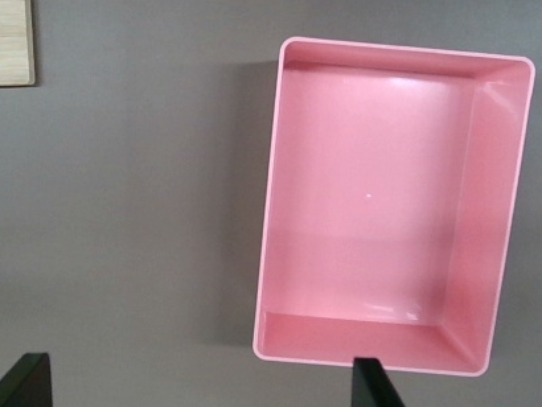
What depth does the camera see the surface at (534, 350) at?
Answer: Around 648mm
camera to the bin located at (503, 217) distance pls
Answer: Around 526mm
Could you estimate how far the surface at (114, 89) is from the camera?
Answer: Around 570mm
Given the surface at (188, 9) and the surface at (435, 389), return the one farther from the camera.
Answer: The surface at (435, 389)
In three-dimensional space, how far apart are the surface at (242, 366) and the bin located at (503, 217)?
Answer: Around 344mm
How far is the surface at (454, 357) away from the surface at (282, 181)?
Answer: Around 265mm
